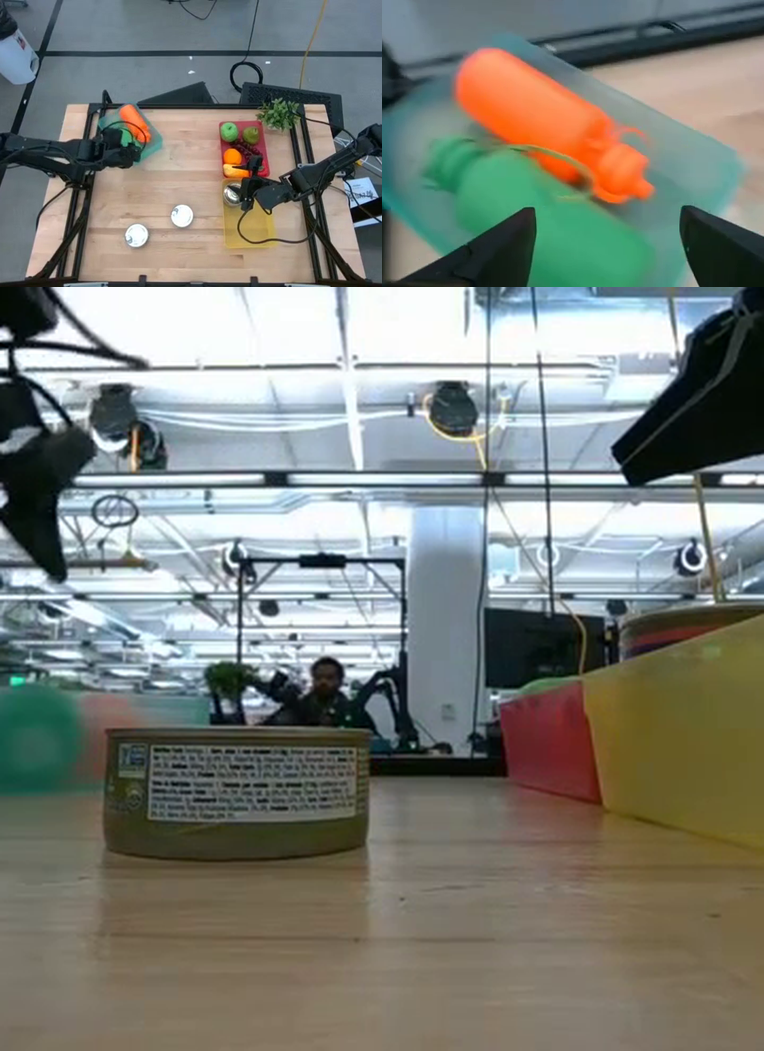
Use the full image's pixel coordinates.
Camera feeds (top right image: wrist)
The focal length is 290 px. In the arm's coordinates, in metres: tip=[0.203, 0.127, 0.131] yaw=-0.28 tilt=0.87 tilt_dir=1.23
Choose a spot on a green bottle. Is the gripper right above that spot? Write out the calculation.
Green bottle: at (551, 229)
Going straight down, the gripper lands at: (590, 260)
Offset right in the image ≈ -0.024 m
Offset up in the image ≈ 0.018 m
Image right, in the arm's axes = (cos(yaw), sin(yaw)) = (cos(-0.28), sin(-0.28)) = (0.961, -0.276)
Image up, in the arm's axes = (-sin(yaw), cos(yaw)) = (0.276, 0.961)
Move = offset right * image right + offset up * image up = -0.024 * (0.961, -0.276) + 0.018 * (0.276, 0.961) = (-0.018, 0.024) m
New position = tip + move = (0.203, 0.127) + (-0.018, 0.024) = (0.185, 0.151) m
Distance to move = sqrt((-0.018)^2 + 0.024^2) = 0.030 m
Lined up (within 0.02 m)? 0.030 >= 0.02, so no
